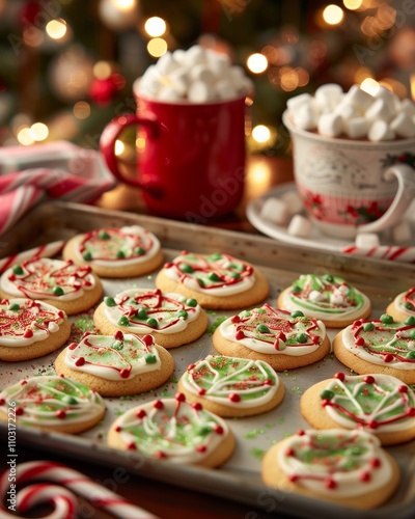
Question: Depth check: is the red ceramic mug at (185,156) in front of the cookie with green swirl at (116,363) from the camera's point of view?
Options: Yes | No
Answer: No

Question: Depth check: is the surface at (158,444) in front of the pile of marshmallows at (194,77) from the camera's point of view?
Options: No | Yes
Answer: Yes

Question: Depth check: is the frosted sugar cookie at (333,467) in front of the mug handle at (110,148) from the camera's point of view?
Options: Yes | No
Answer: Yes

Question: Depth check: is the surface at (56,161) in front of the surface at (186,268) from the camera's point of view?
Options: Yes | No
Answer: No

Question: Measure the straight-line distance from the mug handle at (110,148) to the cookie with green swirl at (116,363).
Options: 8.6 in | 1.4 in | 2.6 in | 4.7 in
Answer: 8.6 in

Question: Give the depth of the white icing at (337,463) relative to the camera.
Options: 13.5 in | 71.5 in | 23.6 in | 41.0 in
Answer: 23.6 in

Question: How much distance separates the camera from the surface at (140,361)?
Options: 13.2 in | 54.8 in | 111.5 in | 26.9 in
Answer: 26.9 in

